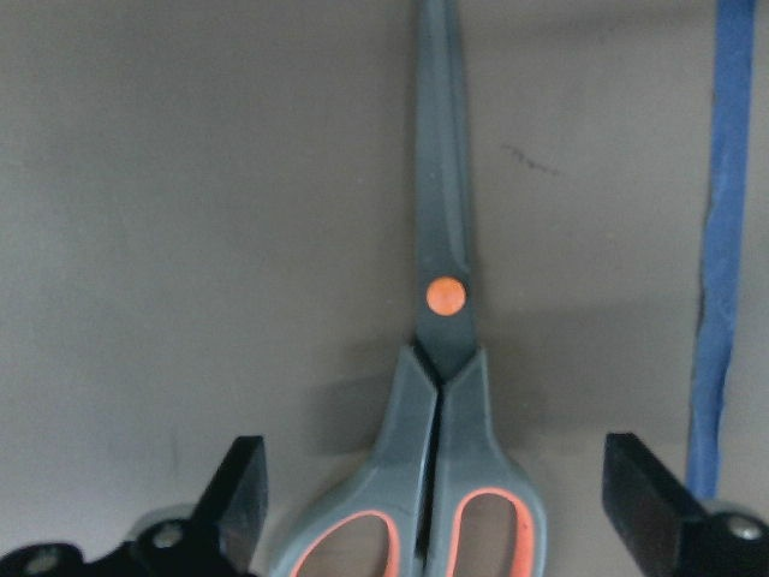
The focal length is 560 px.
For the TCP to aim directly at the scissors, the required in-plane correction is 2 mm to the right and 7 mm up.
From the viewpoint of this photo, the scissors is 166 mm away.
